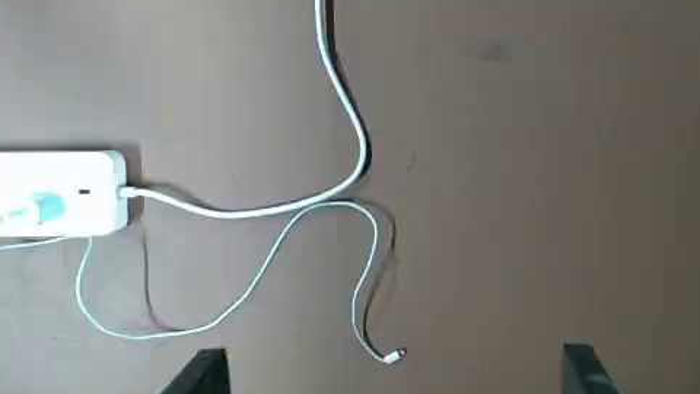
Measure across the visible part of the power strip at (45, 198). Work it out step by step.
Real size ≈ 8.8 cm
Edges: (45, 152), (45, 237)
Apparent size = 237 - 152 = 85 px
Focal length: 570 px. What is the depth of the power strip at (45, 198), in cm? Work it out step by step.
Distance = focal length * real size / apparent size = 570 * 8.8 / 85 = 59.0 cm
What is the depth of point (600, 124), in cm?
62.6
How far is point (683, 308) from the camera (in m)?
0.644
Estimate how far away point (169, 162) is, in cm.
61.1
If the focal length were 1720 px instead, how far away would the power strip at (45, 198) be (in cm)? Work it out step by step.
Distance = focal length * real size / apparent size = 1720 * 8.8 / 85 = 178.1 cm
